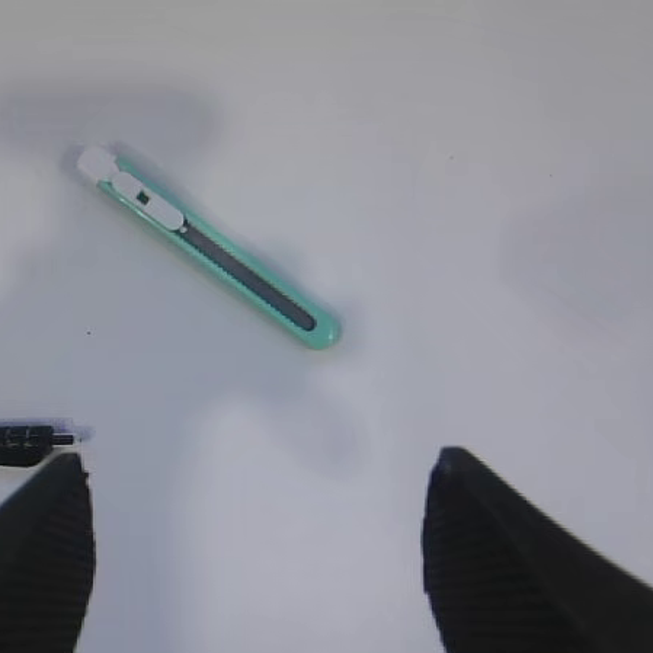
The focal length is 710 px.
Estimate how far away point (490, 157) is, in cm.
30.8
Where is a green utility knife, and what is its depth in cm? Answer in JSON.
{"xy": [115, 175], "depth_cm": 29.1}
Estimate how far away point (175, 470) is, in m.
0.290
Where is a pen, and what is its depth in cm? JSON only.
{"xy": [18, 447], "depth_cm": 28.0}
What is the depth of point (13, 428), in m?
0.283
